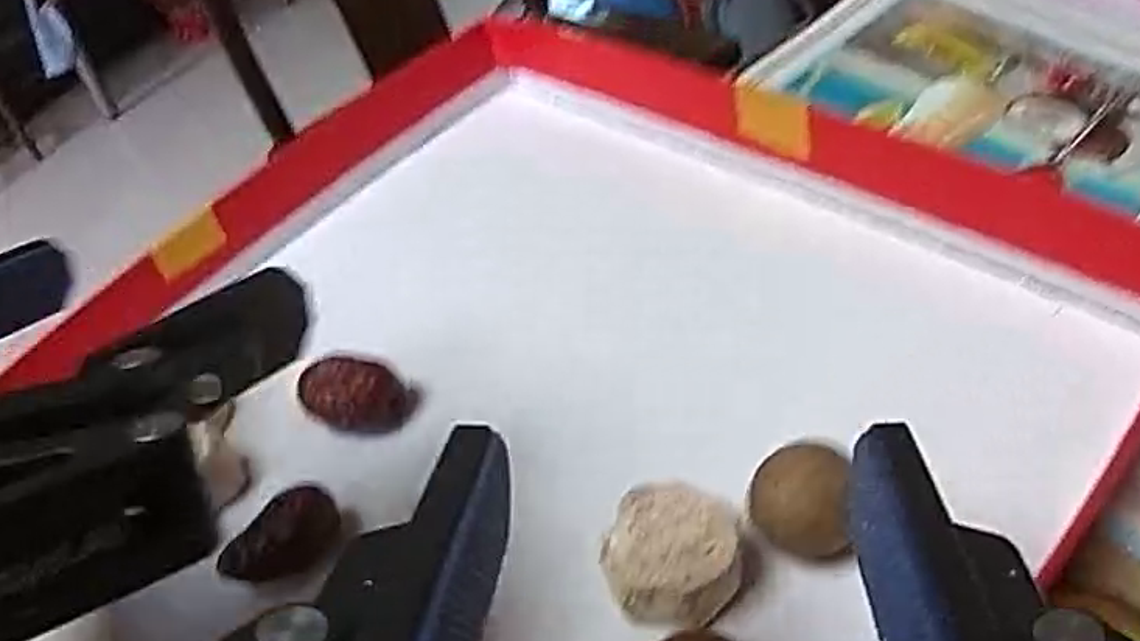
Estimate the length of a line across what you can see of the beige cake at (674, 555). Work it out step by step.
Physical size ≈ 2.7 cm
Endpoints: (601, 555), (753, 555)
Apparent size = 753 − 601 = 152 px
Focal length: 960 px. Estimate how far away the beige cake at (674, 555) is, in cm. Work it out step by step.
Distance from the camera = focal length × physical size ÷ apparent size = 960 × 2.7 ÷ 152 = 17.1 cm
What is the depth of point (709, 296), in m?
0.231
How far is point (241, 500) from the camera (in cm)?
21.2
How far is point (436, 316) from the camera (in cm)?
25.1
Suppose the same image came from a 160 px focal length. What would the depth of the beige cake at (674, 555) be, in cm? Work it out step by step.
Distance from the camera = focal length × physical size ÷ apparent size = 160 × 2.7 ÷ 152 = 2.8 cm
